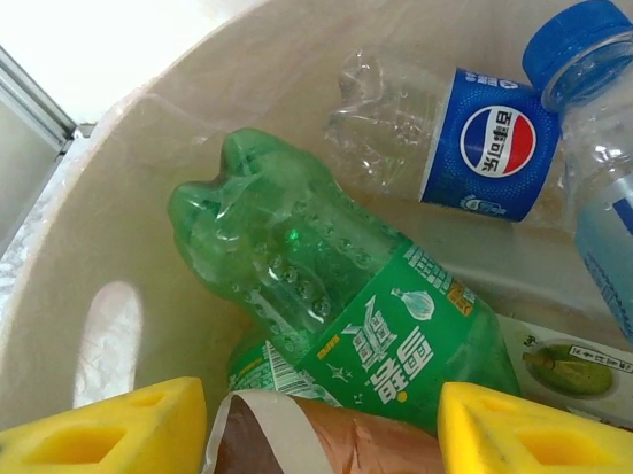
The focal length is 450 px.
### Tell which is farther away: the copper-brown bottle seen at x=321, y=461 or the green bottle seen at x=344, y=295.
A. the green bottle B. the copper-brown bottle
A

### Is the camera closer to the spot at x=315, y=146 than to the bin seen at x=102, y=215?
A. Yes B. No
B

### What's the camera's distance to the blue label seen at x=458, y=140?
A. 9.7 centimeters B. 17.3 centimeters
B

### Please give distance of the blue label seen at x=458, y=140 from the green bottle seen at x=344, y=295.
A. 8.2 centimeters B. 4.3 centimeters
A

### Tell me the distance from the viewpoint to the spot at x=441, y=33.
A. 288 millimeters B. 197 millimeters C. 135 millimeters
B

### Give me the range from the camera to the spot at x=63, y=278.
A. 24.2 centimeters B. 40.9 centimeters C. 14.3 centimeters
C

